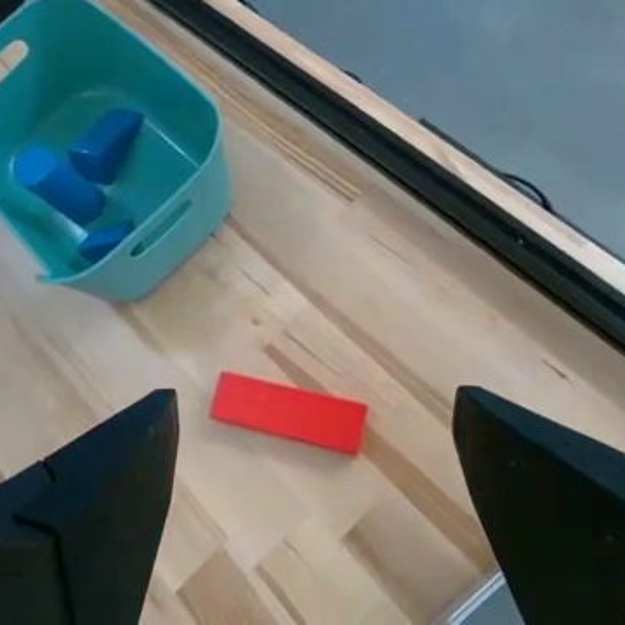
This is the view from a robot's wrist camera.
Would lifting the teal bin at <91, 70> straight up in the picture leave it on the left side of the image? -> Yes.
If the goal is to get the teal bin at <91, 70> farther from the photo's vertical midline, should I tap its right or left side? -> Right.
